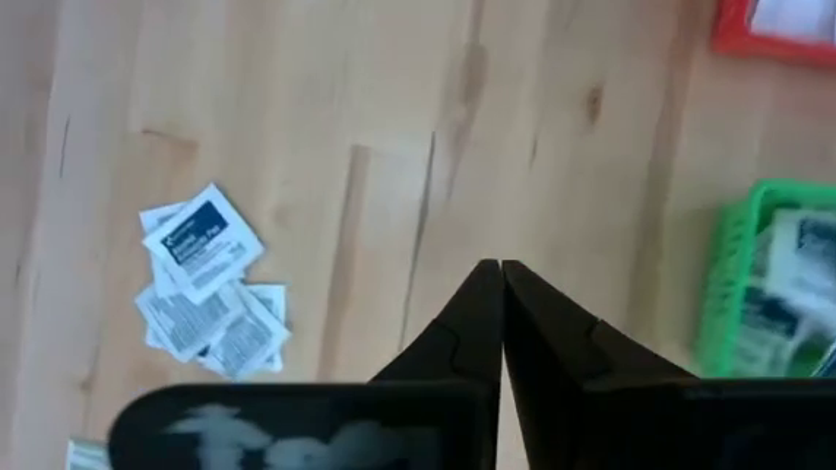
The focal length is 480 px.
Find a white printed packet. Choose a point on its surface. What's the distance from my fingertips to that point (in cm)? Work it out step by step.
Where the fingertips would meet: at (512, 289), depth ≈ 10.9 cm
White printed packet: at (206, 245), depth ≈ 26.6 cm
Forward = object depth − fingertip depth = 26.6 − 10.9 = 15.7 cm
Right of the fingertips ≈ -15.6 cm
Down from the fingertips ≈ 0.3 cm
Straight-line distance = √(forward² + right² + down²) = √(15.7² + (-15.6)² + 0.3²) = 22.1 cm
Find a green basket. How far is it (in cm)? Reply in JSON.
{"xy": [746, 216], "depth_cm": 20.9}
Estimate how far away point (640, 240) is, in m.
0.261
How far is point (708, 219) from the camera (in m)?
0.259
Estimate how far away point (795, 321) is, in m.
0.211
